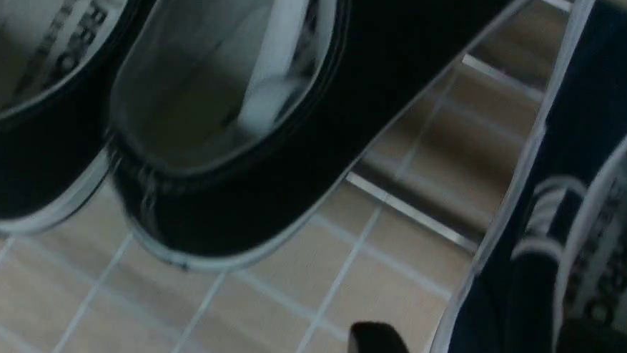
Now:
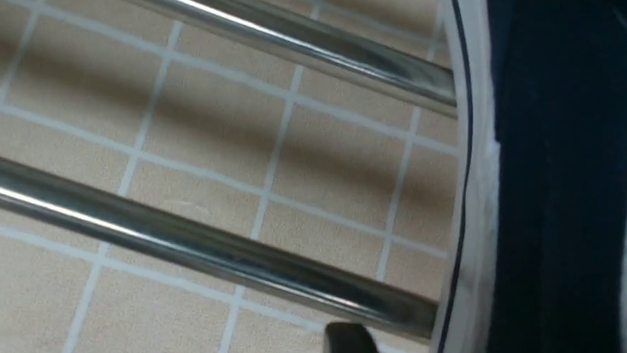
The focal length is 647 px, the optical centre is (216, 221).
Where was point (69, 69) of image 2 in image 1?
[465, 159]
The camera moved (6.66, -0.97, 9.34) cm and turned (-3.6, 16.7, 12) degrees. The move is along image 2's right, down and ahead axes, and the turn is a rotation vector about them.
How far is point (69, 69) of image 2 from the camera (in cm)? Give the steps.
Same point in image 1: (465, 159)
Lens distortion: small
Corrected for the turn = (465, 159) rotated by (3.6, -16.7, -12) degrees = (247, 94)
Parallax in x = 247 - 69 = 178 px
Pixels from centre = 247 - 216 = 31 px
Depth = (focal length * move right - pixels from centre * move ahead) / parallax = (647 * 6.66 - 31 * 9.34) / 178 = (4309.02 - 289.54) / 178 = 4019.48 / 178 = 22.6 cm
